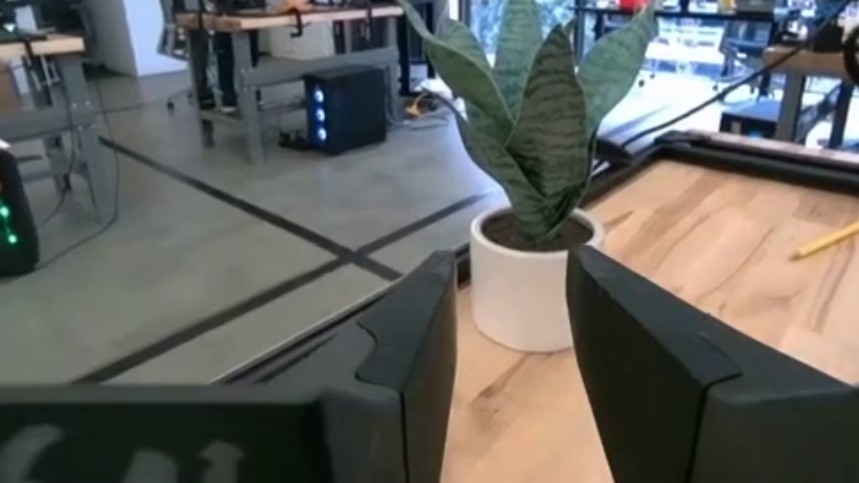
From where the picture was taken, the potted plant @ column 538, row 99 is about 0.315 m away.
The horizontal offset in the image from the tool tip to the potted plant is 0.035 m to the right.
